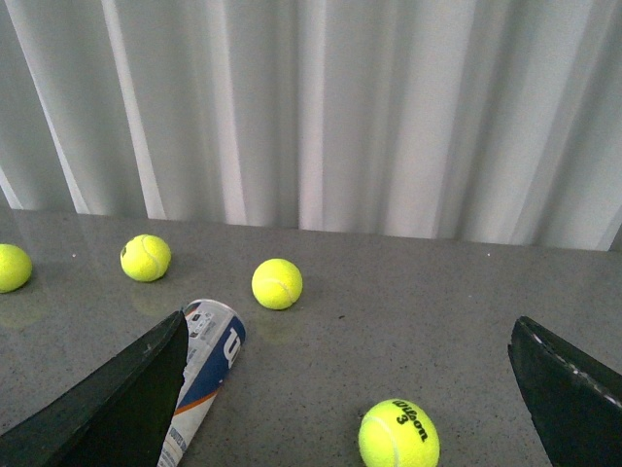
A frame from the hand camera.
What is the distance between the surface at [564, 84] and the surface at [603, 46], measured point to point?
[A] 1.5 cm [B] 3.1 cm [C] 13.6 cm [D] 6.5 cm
D
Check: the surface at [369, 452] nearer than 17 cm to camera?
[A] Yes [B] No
B
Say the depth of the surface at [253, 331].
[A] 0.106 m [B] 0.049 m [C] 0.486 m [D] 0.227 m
C
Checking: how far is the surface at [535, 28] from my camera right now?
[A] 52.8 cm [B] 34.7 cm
A
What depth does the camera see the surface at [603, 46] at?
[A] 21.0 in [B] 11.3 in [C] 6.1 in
A
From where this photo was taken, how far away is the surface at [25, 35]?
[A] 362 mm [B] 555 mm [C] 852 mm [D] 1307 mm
B
